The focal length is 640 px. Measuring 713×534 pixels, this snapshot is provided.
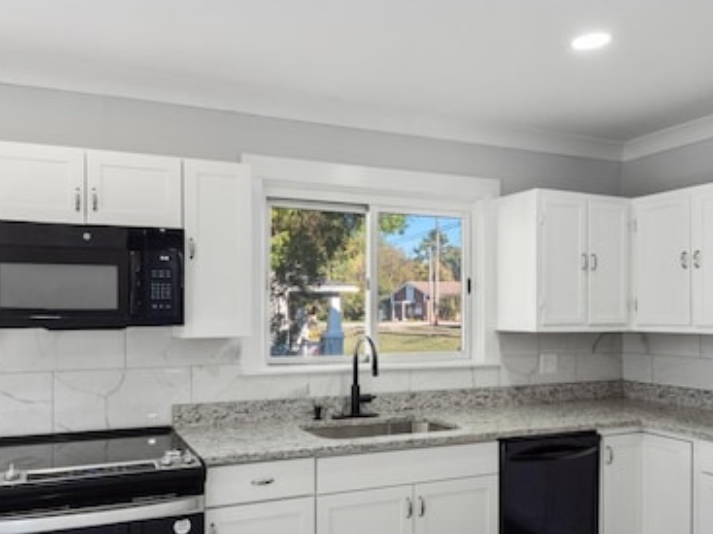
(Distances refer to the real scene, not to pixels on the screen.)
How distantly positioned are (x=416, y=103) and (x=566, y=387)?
193 centimetres

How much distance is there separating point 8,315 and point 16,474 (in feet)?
2.00

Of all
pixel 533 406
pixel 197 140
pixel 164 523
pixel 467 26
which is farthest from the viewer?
pixel 533 406

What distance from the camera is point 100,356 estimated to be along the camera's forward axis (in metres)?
2.78

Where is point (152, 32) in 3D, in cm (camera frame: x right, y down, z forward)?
(-78, -89, 251)

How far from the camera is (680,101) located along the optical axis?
3.50m

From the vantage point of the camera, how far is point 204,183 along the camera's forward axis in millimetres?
2758

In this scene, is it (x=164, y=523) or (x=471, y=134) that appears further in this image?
(x=471, y=134)

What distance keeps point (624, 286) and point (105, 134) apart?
9.47 ft

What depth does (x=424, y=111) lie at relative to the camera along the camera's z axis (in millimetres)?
3577

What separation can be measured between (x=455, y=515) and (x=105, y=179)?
2071 millimetres

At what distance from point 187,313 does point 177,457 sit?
0.65 meters

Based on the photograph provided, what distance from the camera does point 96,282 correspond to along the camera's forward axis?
246cm

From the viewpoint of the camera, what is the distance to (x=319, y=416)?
3152mm

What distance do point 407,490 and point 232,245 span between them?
1.30 meters

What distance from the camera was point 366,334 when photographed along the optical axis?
3526 mm

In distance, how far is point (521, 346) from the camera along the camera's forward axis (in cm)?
389

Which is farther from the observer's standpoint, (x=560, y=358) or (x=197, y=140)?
(x=560, y=358)

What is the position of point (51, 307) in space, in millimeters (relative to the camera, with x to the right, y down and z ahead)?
(-1162, 157, 2375)

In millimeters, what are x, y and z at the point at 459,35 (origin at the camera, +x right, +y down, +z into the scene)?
(389, -882, 2638)

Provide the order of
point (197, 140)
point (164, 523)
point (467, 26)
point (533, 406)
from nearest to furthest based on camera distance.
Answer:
point (164, 523)
point (467, 26)
point (197, 140)
point (533, 406)

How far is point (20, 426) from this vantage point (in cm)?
261

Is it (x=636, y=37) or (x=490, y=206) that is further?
(x=490, y=206)
